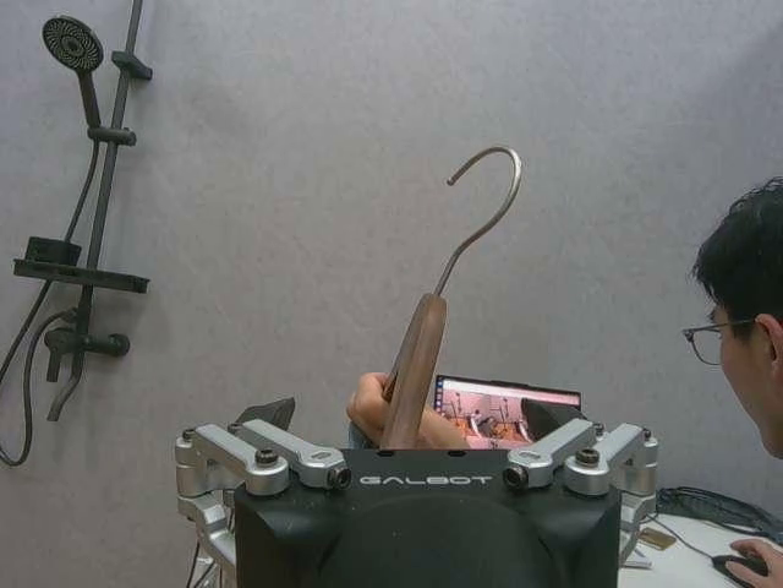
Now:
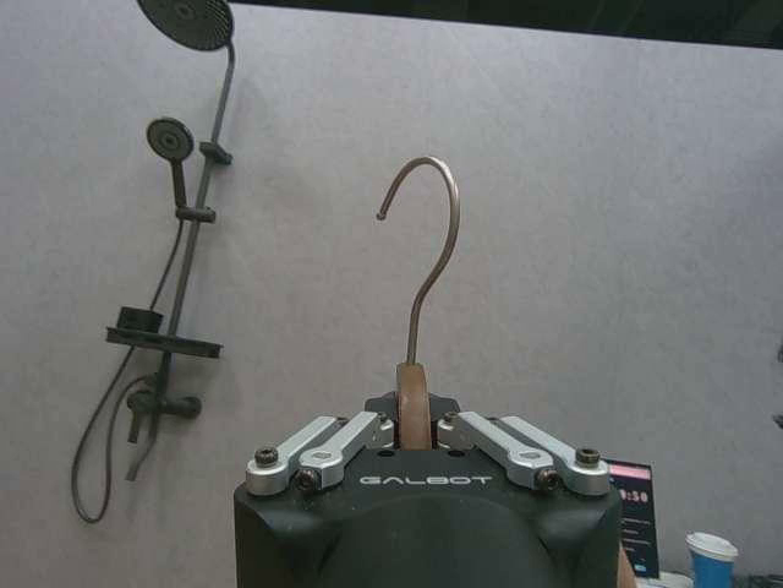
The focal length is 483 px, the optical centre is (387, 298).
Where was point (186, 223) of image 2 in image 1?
[102, 145]
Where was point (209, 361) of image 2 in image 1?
[136, 296]
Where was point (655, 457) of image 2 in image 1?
[585, 386]
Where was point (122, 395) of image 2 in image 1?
[39, 332]
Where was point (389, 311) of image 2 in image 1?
[328, 243]
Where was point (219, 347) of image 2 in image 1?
[146, 281]
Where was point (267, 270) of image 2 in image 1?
[196, 198]
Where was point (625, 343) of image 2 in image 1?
[563, 276]
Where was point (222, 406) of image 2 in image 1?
[151, 342]
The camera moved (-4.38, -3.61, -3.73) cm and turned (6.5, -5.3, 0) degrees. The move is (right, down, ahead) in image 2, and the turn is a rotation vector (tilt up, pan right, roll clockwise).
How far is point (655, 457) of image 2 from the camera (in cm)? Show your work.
Same point in image 1: (585, 386)
Lens distortion: small
Without the rotation = (585, 386) rotated by (-6.5, 5.3, 0) degrees = (646, 449)
Parallax in x = 646 - 655 = -9 px, too small to triangulate
Depth ≈ 122.3 cm
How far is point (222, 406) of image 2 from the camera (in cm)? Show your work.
Same point in image 1: (151, 342)
Lens distortion: small
Without the rotation = (151, 342) rotated by (-6.5, 5.3, 0) degrees = (201, 395)
Parallax in x = 201 - 222 = -21 px
Pixels from centre = 201 - 387 = -186 px
Depth = (focal length * move right - pixels from centre * move ahead) / parallax = (483 * (-4.38) - (-186) * (-3.73)) / (-21) = (-2115.54 - 693.78) / (-21) = -2809.32 / (-21) = 133.8 cm
